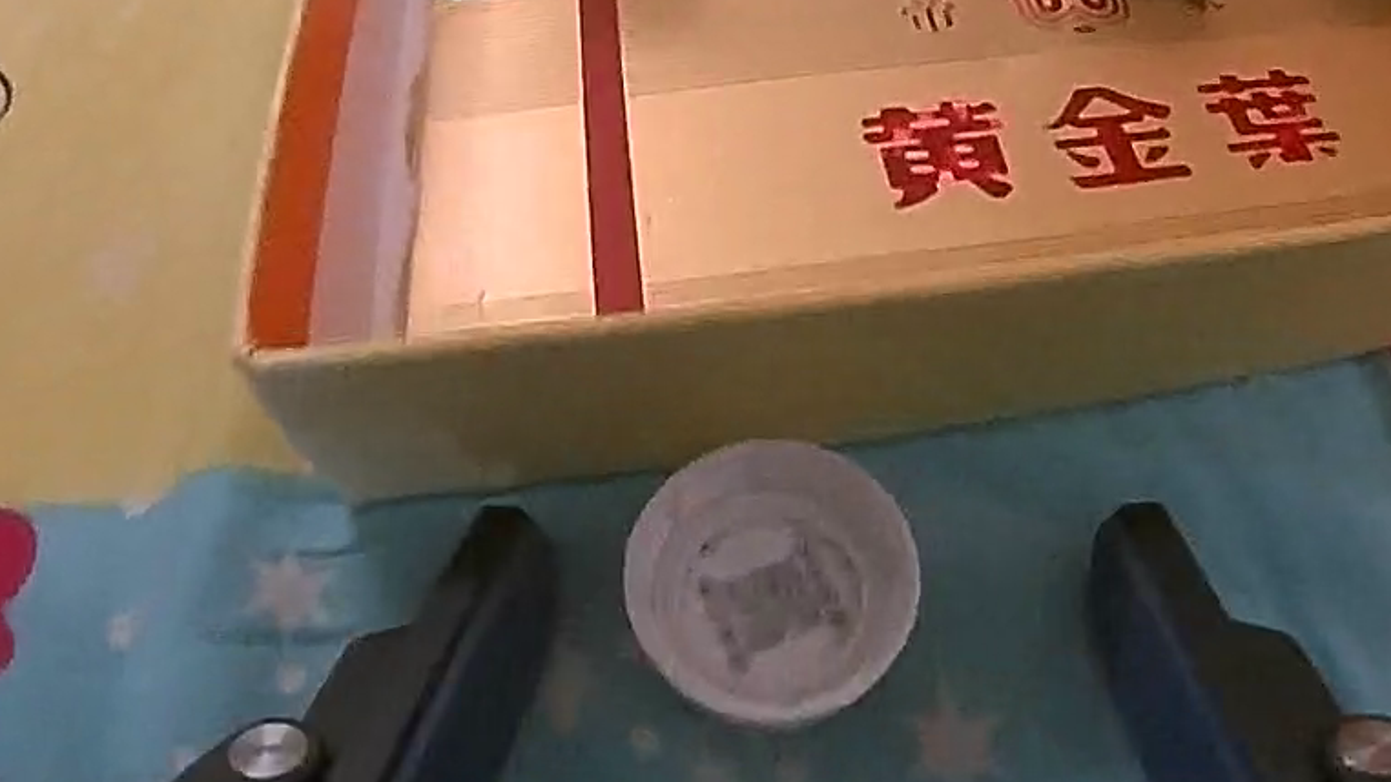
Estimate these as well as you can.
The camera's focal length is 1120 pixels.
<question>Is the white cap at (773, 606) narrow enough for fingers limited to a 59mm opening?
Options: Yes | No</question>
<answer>Yes</answer>
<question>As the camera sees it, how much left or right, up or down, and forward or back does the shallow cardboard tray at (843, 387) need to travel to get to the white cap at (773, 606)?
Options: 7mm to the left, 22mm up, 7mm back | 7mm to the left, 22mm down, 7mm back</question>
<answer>7mm to the left, 22mm down, 7mm back</answer>
